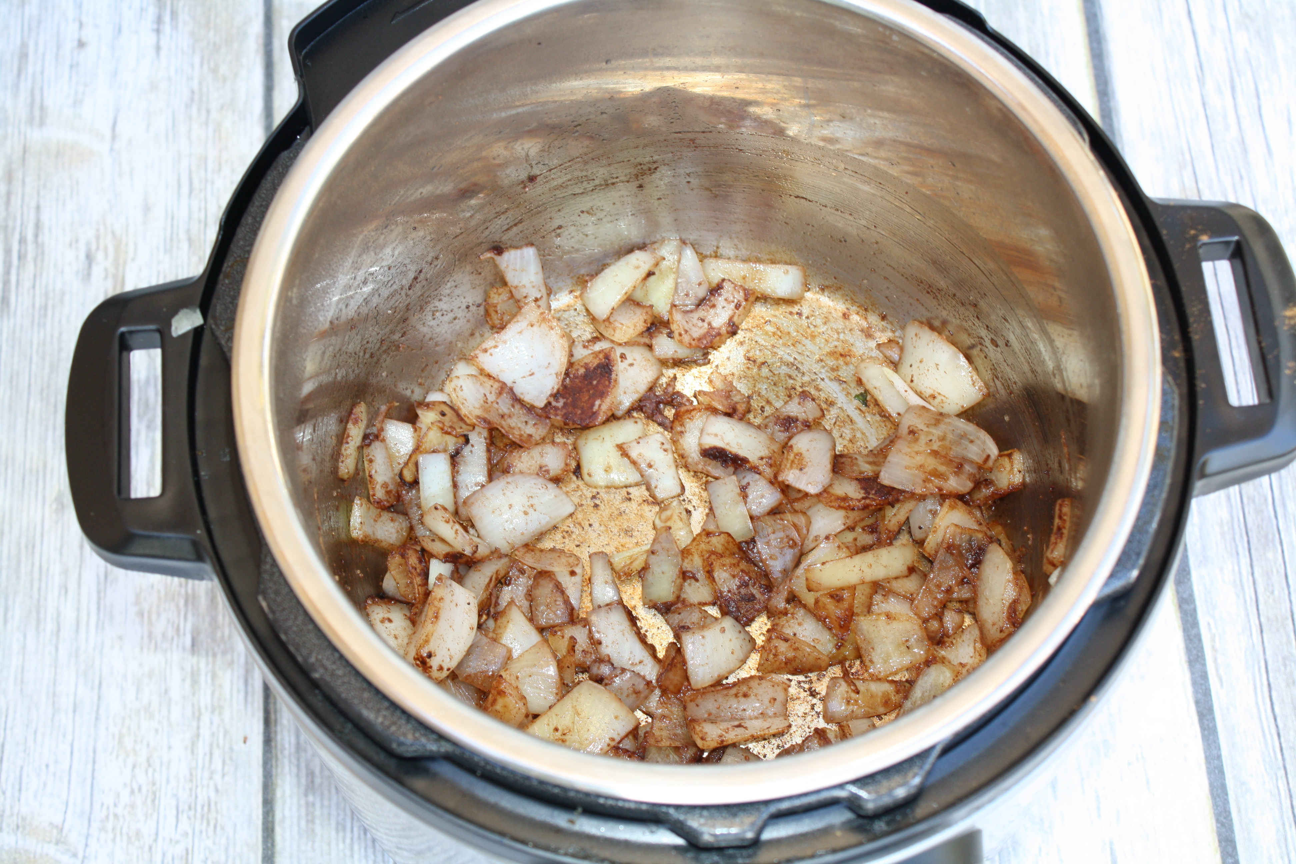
Q: Can you estimate how wide the chopped onion seen at [937, 454] actually is?
A: 2.6 centimeters.
Q: Estimate, in the real 3D scene, the distance from the white onion piece seen at [863, 568] to the chopped onion seen at [937, 454].
A: 4.2 centimeters.
Q: The pot handle seen at [110, 433] — depth?
A: 34.8 centimeters.
Q: Regardless of distance from the camera, is the pot handle seen at [110, 433] or the white onion piece seen at [863, 568] bigger?
A: The pot handle.
